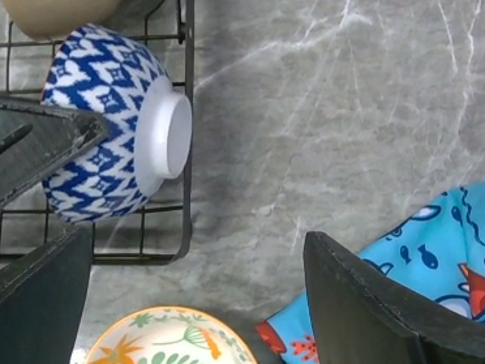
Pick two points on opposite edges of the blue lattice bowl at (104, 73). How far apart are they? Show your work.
Physical span ≈ 10.0 cm
Opposite edges: (115, 32), (118, 215)
Span in the image = √((118 - 115)² + (215 - 32)²) = 183 px
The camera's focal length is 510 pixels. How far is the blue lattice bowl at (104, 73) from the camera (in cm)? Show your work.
Depth = focal length × physical span / span in the image = 510 × 10.0 / 183 = 27.9 cm
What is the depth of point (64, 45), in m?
0.262
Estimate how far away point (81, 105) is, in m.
0.252
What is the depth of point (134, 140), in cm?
26.4
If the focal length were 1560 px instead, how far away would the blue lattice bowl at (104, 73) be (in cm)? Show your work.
Depth = focal length × physical span / span in the image = 1560 × 10.0 / 183 = 85.2 cm
